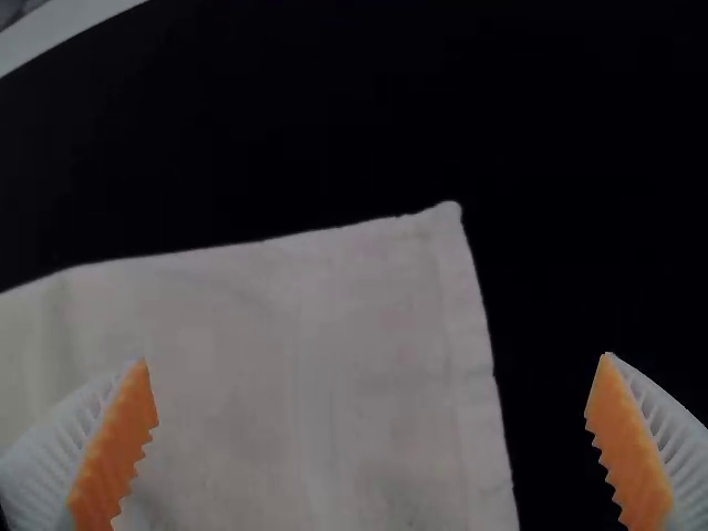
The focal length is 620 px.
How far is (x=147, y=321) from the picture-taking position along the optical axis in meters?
0.308

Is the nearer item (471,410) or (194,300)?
(471,410)

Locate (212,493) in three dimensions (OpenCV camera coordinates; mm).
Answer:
(-65, 95, 246)

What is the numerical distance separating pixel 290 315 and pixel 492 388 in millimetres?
101

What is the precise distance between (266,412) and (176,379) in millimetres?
54

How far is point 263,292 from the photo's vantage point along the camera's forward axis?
0.295 m

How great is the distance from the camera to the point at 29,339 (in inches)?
13.08

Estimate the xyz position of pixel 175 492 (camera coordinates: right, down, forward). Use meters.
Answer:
(-0.085, 0.098, 0.251)

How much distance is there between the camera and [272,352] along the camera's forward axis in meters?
0.276

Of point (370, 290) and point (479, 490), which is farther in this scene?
point (370, 290)

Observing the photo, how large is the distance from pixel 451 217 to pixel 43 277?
0.875ft

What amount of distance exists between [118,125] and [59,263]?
4.93 inches

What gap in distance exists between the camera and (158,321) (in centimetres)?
30.6

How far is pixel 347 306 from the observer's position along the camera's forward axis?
0.277 metres

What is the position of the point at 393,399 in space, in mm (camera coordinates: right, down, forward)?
(13, 50, 247)

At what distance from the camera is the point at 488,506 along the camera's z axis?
0.212 metres

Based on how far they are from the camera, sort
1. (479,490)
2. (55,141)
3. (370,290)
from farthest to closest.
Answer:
1. (55,141)
2. (370,290)
3. (479,490)

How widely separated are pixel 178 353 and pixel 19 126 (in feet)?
1.226

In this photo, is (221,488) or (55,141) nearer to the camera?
(221,488)

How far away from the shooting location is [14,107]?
1.738 ft

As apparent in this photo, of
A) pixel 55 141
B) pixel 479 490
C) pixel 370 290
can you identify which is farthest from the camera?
pixel 55 141

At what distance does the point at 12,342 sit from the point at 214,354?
0.545ft

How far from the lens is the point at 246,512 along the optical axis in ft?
0.780
